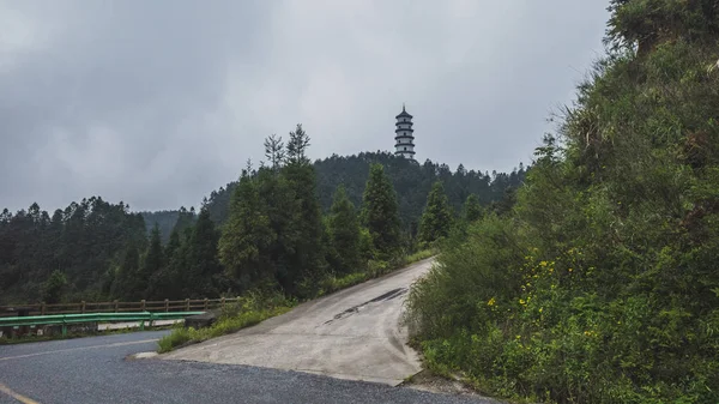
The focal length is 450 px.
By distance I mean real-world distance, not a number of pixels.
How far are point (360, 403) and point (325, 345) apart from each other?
3.92m

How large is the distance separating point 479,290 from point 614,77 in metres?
6.83

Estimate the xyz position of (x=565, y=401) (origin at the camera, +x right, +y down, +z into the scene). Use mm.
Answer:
(2276, 2203, 4965)

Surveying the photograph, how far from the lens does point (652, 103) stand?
8.74 meters

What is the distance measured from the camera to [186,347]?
11.0m

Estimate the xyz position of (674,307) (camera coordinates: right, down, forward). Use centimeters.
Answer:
(337, 113, 480)

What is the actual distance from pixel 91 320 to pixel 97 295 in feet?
171

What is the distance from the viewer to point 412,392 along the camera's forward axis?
5883mm

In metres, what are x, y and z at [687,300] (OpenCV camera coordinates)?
(3.58, 1.07, 4.90)

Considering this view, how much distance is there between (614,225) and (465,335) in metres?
2.68

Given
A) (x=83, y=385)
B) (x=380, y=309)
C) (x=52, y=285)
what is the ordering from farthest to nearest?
(x=52, y=285) > (x=380, y=309) > (x=83, y=385)

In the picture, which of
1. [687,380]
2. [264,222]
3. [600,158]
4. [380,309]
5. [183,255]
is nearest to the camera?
[687,380]

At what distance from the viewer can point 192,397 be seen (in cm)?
604

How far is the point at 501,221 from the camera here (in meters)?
9.61

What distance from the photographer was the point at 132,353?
11070mm

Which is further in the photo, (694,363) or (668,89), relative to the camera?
(668,89)

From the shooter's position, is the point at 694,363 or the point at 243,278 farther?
the point at 243,278

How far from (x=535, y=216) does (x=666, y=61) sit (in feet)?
16.5

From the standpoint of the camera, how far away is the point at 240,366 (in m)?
8.20

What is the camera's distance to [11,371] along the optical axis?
864cm

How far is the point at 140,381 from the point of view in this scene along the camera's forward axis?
7168mm

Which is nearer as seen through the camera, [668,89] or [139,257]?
[668,89]

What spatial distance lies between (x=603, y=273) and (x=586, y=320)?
802 millimetres
